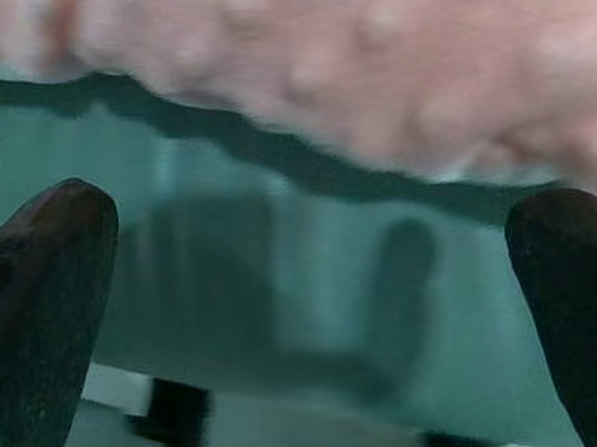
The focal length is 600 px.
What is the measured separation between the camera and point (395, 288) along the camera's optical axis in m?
0.19

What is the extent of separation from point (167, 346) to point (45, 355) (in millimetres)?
147

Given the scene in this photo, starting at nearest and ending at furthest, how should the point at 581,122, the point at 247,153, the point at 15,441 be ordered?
the point at 15,441, the point at 581,122, the point at 247,153

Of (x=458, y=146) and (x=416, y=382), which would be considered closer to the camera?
(x=458, y=146)

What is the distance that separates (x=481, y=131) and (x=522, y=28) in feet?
0.07

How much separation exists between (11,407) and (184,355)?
15.5 centimetres

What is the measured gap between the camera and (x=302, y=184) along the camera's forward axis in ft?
0.61

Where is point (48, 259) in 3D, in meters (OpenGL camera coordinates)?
(-0.031, -0.004, -0.072)

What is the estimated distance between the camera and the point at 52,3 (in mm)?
119

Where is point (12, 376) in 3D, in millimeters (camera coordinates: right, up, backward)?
(-30, -16, -63)

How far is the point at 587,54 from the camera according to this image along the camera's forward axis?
0.09 meters

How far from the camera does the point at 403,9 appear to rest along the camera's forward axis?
0.297 ft

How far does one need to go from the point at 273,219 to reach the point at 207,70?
81 millimetres

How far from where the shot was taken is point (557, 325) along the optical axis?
0.09 meters

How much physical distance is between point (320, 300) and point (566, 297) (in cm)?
11.2

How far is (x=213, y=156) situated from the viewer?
191 millimetres

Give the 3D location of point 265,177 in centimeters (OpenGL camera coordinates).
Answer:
(-1.1, 1.4, -18.9)

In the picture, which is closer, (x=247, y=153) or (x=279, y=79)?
(x=279, y=79)

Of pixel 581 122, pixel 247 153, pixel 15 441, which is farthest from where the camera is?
pixel 247 153

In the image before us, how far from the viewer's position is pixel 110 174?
199 mm

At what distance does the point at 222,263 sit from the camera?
0.20 metres

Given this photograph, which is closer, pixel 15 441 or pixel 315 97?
pixel 15 441
